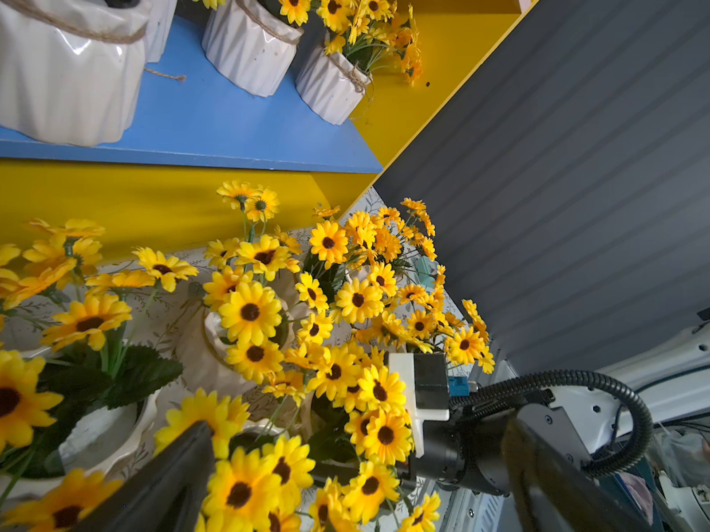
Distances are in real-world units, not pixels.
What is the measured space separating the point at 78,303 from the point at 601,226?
0.81m

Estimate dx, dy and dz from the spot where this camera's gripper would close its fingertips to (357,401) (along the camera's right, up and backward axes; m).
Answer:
(0.001, -0.036, -0.108)

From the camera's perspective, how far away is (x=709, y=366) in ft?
0.85

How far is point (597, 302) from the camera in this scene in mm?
647

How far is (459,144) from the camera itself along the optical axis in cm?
73.6

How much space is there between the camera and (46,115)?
16.3 cm

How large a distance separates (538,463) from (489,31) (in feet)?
1.59

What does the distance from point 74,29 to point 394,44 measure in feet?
1.29

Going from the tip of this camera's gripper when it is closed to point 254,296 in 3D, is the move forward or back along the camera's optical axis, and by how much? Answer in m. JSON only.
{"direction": "forward", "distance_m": 0.102}

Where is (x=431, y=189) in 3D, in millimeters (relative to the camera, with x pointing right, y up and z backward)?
(204, 192, -797)

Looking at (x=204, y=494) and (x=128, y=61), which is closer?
(x=204, y=494)

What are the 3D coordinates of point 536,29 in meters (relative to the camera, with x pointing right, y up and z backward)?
(0.373, 0.454, -0.609)

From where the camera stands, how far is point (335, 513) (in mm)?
176

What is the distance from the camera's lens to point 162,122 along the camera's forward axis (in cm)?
24.3

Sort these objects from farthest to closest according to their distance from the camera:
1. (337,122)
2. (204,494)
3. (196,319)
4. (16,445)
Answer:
(337,122)
(196,319)
(16,445)
(204,494)

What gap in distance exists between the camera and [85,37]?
148mm

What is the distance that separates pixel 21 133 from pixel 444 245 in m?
0.77

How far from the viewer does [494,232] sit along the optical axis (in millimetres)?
732

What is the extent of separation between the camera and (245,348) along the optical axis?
0.641ft

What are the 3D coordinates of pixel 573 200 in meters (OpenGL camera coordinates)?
(0.466, 0.131, -0.632)

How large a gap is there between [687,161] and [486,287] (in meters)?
0.42

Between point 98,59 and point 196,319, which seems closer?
point 98,59

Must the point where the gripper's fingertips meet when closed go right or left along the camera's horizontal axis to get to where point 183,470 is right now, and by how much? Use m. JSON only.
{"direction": "left", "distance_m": 0.047}

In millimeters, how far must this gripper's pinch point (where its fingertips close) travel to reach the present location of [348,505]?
124

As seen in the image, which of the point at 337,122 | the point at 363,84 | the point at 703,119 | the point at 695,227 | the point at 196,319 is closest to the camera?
the point at 196,319

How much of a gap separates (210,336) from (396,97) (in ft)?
1.42

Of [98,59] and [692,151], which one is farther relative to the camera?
[692,151]
